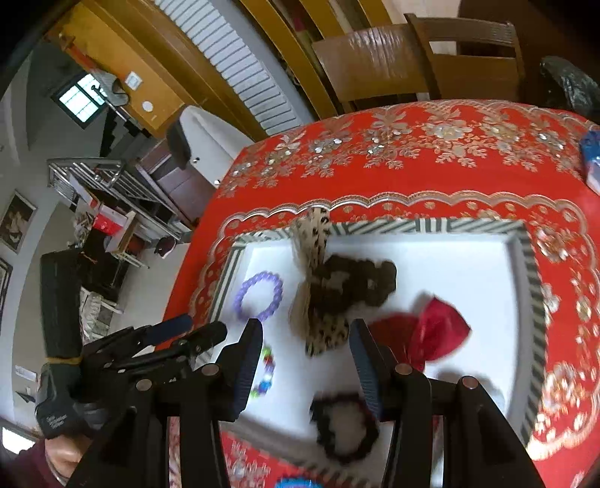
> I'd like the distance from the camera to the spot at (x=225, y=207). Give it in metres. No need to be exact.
0.42
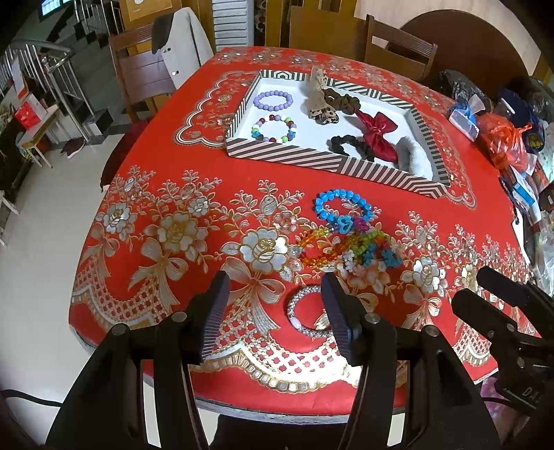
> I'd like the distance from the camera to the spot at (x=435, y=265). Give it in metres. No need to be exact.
0.22
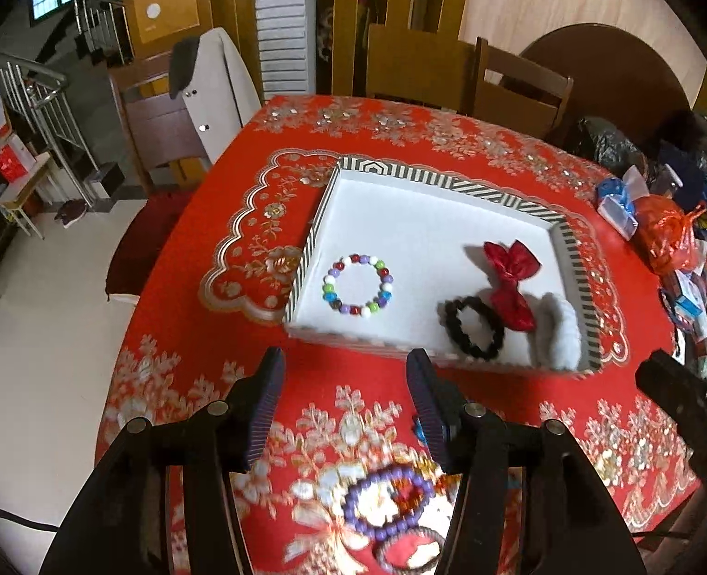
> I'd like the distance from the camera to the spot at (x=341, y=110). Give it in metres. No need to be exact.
0.48
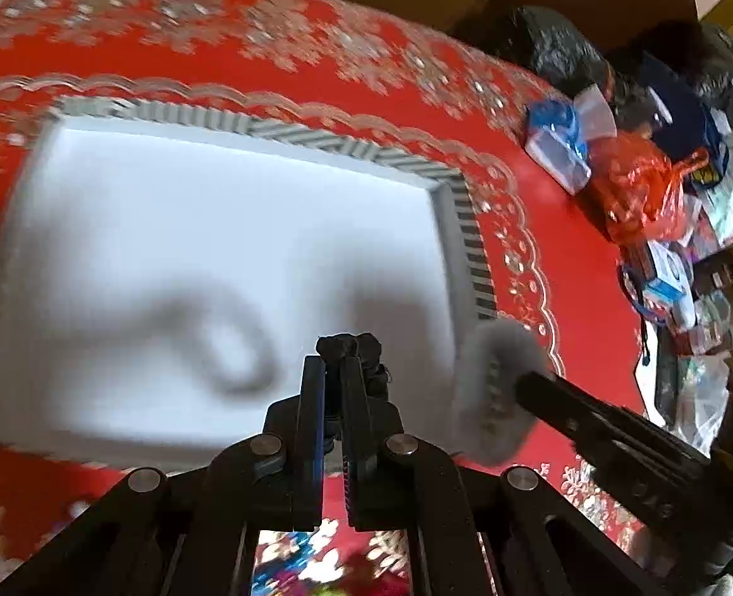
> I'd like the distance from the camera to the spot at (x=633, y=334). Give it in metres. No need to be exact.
0.46
